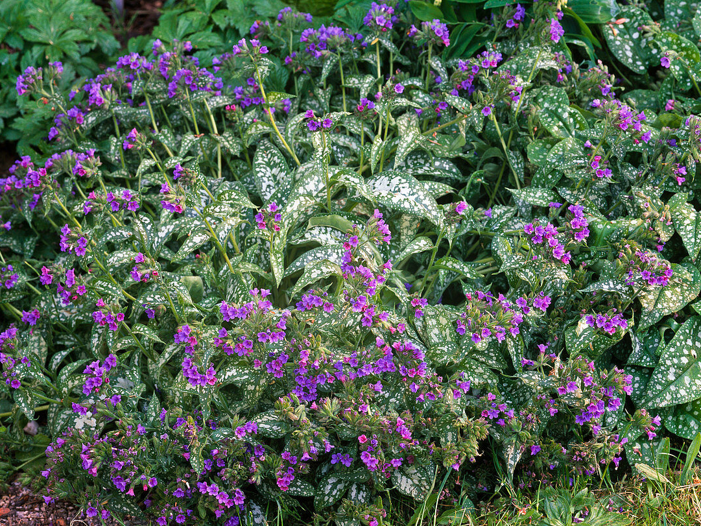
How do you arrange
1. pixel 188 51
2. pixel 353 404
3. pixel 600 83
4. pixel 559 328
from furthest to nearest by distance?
1. pixel 188 51
2. pixel 600 83
3. pixel 559 328
4. pixel 353 404

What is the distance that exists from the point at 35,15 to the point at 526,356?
3.19m

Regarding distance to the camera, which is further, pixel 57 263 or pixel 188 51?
pixel 188 51

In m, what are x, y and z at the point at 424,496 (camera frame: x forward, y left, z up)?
(2.10, -0.25, -0.80)

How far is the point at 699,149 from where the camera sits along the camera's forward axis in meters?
2.35

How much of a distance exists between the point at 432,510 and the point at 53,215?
224 cm

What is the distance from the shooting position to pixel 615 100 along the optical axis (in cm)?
252

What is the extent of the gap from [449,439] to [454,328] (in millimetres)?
408

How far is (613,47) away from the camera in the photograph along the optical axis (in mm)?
3069

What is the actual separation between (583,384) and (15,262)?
7.93ft

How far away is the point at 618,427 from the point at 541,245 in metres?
0.73

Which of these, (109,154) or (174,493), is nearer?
(174,493)

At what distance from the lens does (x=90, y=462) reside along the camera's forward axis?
78.2 inches

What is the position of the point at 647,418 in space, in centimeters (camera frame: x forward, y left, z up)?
(210, -101, -53)

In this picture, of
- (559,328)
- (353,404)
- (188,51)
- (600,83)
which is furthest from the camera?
(188,51)

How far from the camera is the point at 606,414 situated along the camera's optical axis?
7.40 feet

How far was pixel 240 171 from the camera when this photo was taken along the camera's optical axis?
295 centimetres

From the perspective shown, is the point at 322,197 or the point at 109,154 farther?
the point at 109,154

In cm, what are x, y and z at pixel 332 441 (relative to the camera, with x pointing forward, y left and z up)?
(211, 6, -61)

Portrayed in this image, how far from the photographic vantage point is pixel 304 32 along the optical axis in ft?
9.67

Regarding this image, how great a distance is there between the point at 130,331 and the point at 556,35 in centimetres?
212

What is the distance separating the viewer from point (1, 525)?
7.39 feet

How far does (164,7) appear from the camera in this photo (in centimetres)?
414
